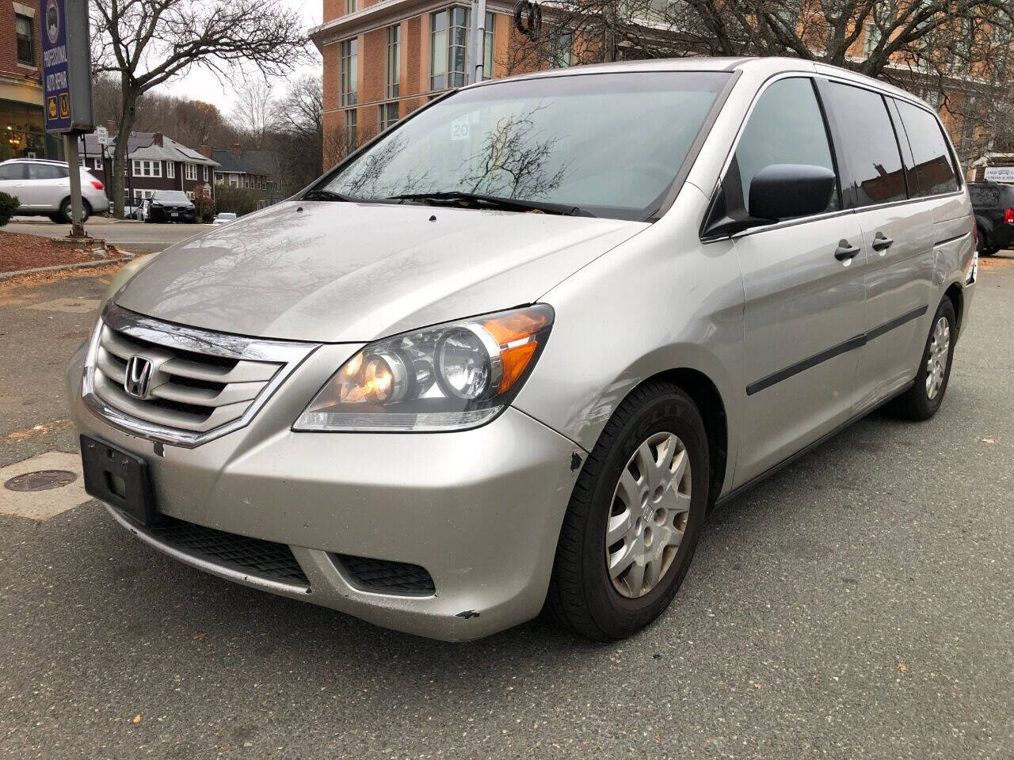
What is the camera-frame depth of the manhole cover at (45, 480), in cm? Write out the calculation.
Opposite edges: (4, 486), (76, 475)
Actual size across the line of sight ≈ 30.4 cm
Apparent size = √((76 − 4)² + (486 − 475)²) = 73 px
Focal length ≈ 840 px
Distance from the camera = focal length × actual size / apparent size = 840 × 30.4 / 73 = 349.8 cm
